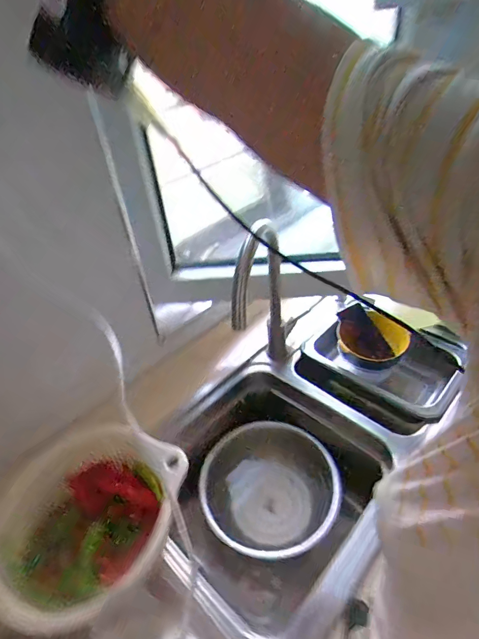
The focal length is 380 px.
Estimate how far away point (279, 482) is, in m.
0.717
